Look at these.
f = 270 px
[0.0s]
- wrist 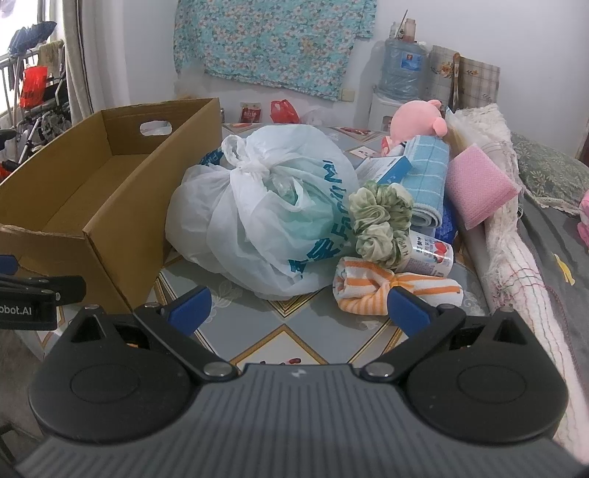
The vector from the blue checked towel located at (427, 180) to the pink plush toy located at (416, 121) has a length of 4.7 inches.
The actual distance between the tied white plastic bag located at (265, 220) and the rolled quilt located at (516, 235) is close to 12.2 inches.
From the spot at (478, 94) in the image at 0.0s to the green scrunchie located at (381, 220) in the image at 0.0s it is 69.3 inches.
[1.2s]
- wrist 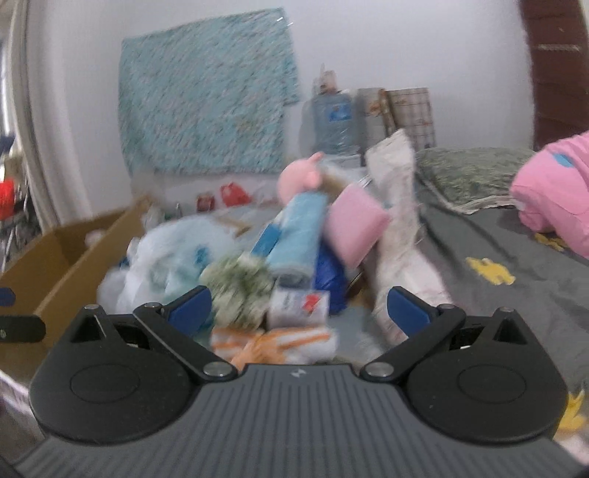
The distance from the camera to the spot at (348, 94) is 62.4 inches.
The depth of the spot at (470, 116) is 68.1 inches.
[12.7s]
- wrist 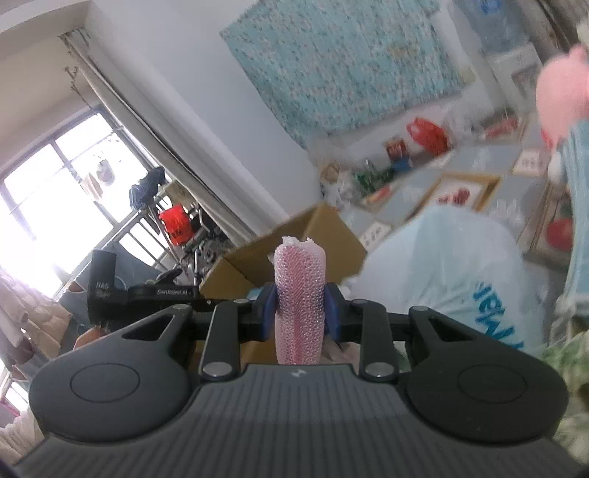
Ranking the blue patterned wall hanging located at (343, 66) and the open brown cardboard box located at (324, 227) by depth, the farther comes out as the blue patterned wall hanging.
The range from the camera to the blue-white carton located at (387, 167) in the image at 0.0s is 13.0 inches.
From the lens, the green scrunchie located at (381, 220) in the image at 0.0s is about 9.2 inches away.
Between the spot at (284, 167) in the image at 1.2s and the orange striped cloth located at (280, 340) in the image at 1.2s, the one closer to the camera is the orange striped cloth located at (280, 340) in the image at 1.2s.
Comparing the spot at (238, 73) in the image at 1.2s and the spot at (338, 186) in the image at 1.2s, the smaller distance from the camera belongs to the spot at (338, 186) in the image at 1.2s.
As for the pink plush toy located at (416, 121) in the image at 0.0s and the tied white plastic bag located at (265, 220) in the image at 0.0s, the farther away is the pink plush toy.
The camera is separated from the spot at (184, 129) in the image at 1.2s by 69.6 inches.
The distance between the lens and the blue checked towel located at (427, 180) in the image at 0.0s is 12.2 inches.
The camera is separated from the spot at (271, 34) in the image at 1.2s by 60.8 inches.
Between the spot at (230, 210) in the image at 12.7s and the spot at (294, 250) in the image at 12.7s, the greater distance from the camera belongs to the spot at (230, 210) in the image at 12.7s.
